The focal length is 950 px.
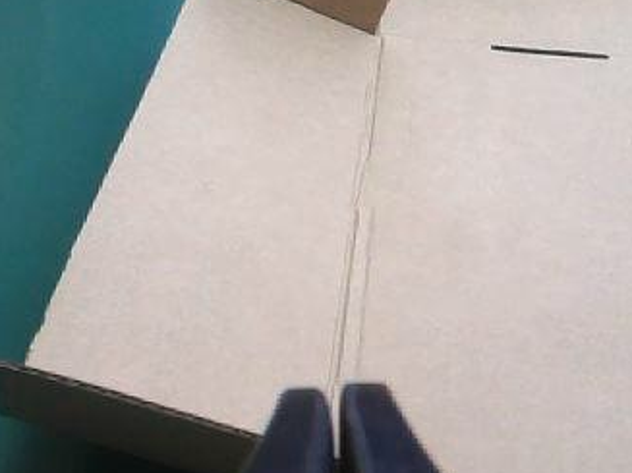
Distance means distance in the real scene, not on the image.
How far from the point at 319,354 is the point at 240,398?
0.120ft

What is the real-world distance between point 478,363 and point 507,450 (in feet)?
0.122

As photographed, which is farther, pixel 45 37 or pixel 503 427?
pixel 45 37

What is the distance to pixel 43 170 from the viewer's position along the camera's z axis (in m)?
0.418

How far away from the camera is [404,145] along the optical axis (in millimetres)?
439

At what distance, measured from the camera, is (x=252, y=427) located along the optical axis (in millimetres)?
298

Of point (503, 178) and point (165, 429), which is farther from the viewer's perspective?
point (503, 178)

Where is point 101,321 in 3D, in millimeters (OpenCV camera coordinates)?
(-69, 27, 311)

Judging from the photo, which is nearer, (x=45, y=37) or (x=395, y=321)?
(x=395, y=321)

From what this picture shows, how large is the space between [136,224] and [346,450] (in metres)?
0.257

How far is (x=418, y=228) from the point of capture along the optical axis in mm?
396

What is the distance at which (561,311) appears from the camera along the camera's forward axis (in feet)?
1.190

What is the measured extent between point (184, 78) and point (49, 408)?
0.176m

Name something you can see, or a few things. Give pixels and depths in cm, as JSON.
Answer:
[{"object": "base panel", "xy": [567, 255], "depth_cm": 38.6}]

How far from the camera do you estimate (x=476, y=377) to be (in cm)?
33.8

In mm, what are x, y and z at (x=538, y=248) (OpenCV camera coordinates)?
(91, 5, 389)

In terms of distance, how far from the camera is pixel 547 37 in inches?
20.23

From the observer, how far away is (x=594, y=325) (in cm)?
35.8
